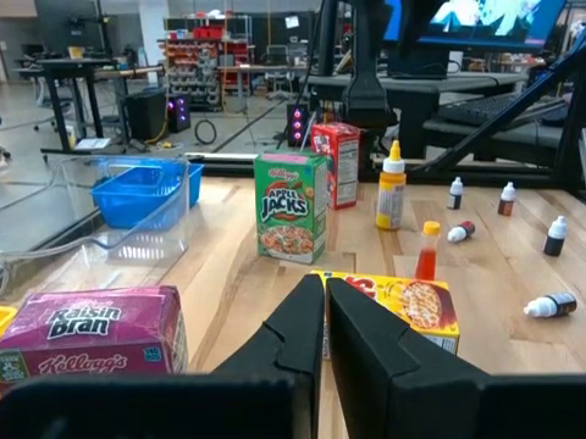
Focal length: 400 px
Q1. Work out how long the green box at 291,174 is. Answer in inches. Just the number.
A1. 5.3

Q2. What's the green box at 291,174's width? Answer in inches. Just the number.
A2. 3.4

Q3. Need to know the nearer one: the pink Raisin Bran mini box at 109,331 or the red box at 335,135.
A3. pink Raisin Bran mini box

